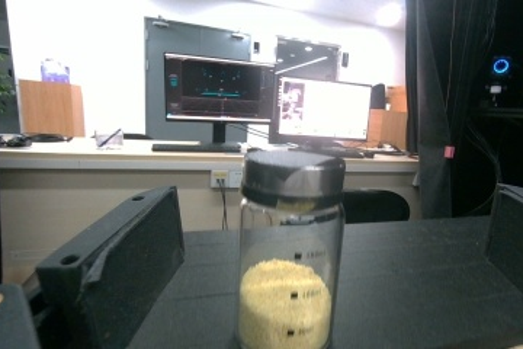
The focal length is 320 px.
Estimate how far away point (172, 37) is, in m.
3.961
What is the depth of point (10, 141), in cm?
132.7
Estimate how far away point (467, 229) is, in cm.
39.5
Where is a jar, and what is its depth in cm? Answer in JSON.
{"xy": [292, 215], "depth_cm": 14.9}
